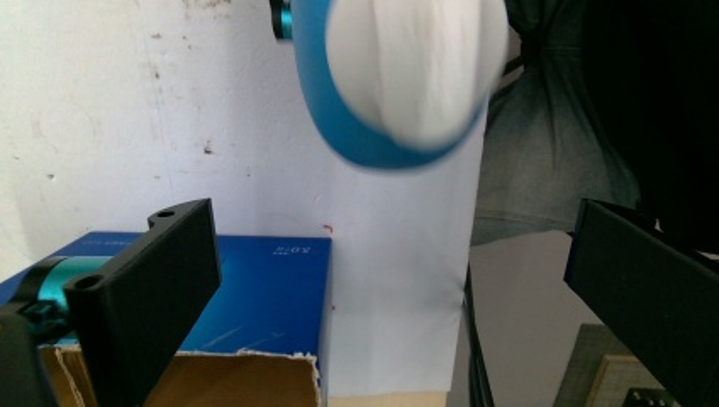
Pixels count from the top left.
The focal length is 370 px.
Give me the depth of the spot at (563, 187). In cm, please.
42.1 centimetres
Which has the larger depth value, the spot at (648, 241) or the spot at (94, 55)?
The spot at (94, 55)
Tell me which of the spot at (100, 60) and the spot at (691, 299) sits nearer to the lens.
The spot at (691, 299)
